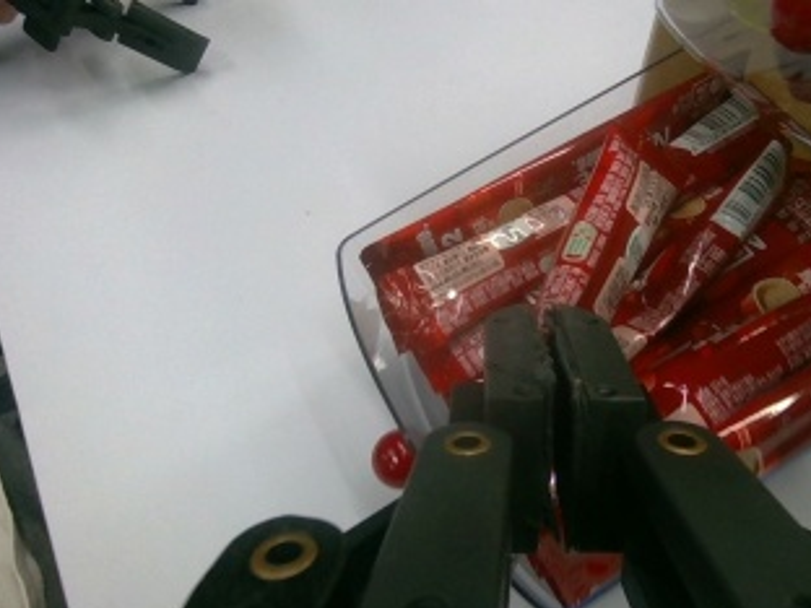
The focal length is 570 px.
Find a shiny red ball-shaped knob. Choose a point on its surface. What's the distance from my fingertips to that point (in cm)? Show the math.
Where the fingertips would meet: at (532, 344), depth ≈ 11.2 cm
Shiny red ball-shaped knob: at (393, 450), depth ≈ 16.0 cm
Ahead = object depth - fingertip depth = 16.0 - 11.2 = 4.8 cm
Right of the fingertips ≈ -3.5 cm
Down from the fingertips ≈ 3.3 cm
Straight-line distance = √(ahead² + right² + down²) = √(4.8² + (-3.5)² + 3.3²) = 6.8 cm
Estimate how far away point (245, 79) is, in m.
0.322
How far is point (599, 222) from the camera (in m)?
0.161
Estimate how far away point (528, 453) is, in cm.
7.9
